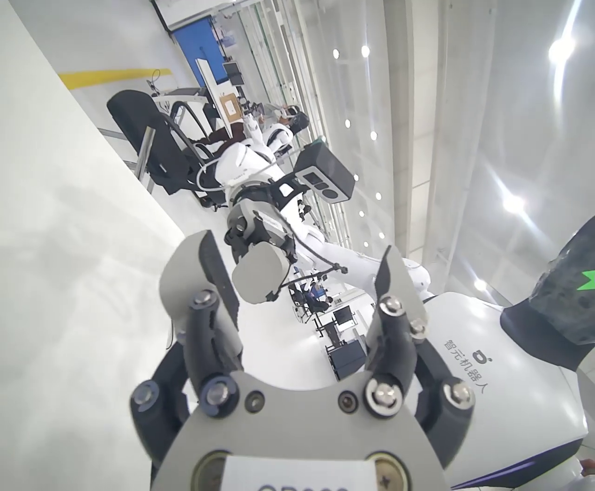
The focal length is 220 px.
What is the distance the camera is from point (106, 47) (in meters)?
1.882

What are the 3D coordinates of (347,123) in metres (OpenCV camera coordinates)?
(1.079, -2.954, 5.322)

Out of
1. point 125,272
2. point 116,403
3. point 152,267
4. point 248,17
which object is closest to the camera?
point 116,403

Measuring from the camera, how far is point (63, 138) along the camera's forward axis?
0.336 m

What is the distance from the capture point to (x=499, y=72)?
7.412 ft

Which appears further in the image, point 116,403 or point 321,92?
point 321,92

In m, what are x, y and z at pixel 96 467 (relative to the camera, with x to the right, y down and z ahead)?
(-0.216, 0.231, 0.202)

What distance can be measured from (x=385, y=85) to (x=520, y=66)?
2.195 m

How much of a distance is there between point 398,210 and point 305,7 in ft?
15.221

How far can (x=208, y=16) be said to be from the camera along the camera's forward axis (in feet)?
12.966

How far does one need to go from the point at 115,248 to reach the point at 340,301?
588.2 cm

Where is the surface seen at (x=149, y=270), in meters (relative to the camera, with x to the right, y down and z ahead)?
(-0.298, 0.049, 0.423)

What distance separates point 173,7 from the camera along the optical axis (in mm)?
3681

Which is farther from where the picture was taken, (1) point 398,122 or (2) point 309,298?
(2) point 309,298

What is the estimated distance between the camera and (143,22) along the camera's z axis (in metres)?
3.044

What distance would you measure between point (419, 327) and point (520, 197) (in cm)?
388.8

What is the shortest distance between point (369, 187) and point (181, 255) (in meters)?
6.019

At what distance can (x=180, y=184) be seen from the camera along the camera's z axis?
1089 millimetres

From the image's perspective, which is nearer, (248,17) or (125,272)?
(125,272)

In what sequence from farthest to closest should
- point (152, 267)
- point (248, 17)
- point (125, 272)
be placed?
point (248, 17) > point (152, 267) > point (125, 272)

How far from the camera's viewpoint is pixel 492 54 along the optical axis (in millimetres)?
2217

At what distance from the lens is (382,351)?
70 mm

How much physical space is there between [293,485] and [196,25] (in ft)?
20.341
